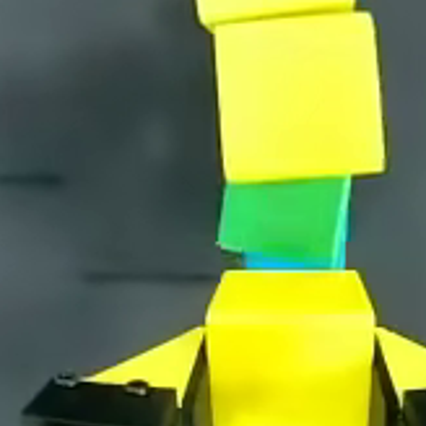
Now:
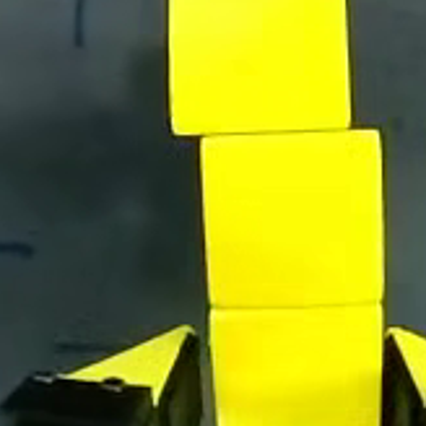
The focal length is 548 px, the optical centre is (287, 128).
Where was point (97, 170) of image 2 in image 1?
[124, 104]
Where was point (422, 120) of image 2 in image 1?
out of view
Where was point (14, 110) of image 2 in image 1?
[47, 51]
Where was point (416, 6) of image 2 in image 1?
out of view
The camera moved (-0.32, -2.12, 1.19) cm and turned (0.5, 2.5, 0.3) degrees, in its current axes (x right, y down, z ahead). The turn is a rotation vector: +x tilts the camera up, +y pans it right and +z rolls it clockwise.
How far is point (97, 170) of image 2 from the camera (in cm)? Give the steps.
Same point in image 1: (124, 104)
Lens distortion: too large to triangulate
Estimated depth ≈ 17.9 cm
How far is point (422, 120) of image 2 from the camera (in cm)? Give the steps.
Same point in image 1: out of view, so can't triangulate
Estimated depth ≈ 18.1 cm
